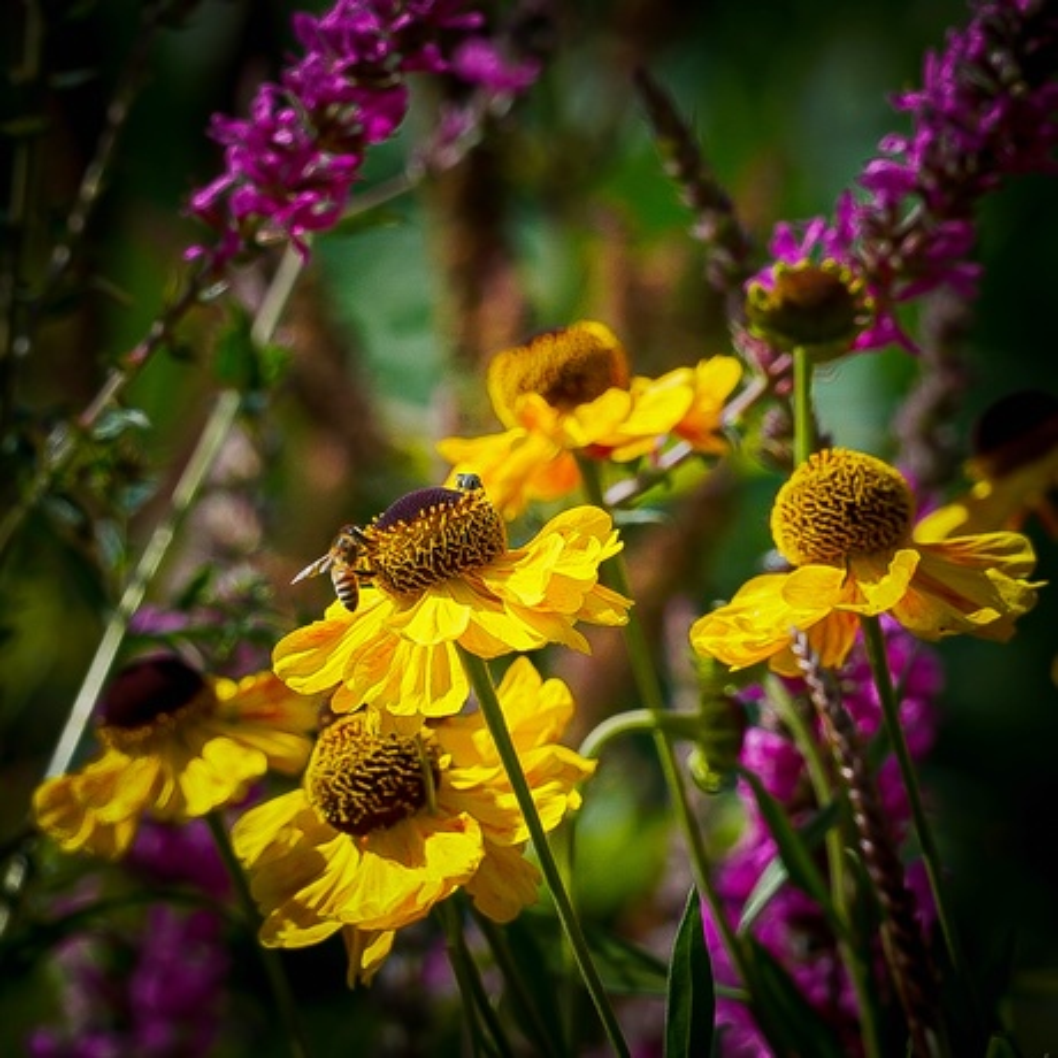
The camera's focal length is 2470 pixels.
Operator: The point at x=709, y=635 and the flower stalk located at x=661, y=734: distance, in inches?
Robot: Estimated: 1.3 in.
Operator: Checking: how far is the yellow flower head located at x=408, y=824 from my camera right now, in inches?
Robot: Maybe 13.5 in.
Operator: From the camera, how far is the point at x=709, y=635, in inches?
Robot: I'd say 12.8 in.
